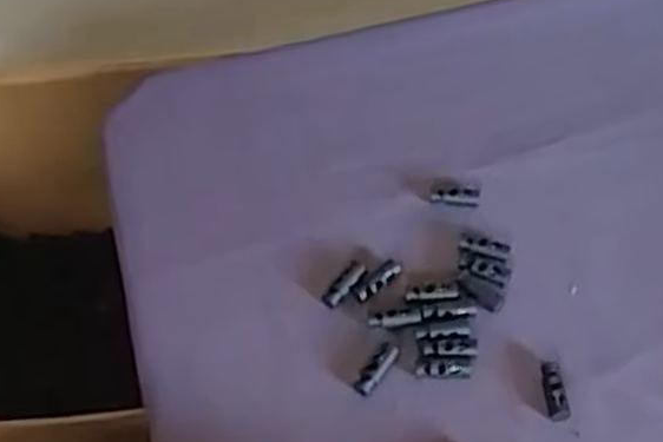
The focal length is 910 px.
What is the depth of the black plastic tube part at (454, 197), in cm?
44.7
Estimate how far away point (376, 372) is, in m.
0.39
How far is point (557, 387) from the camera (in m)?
0.38
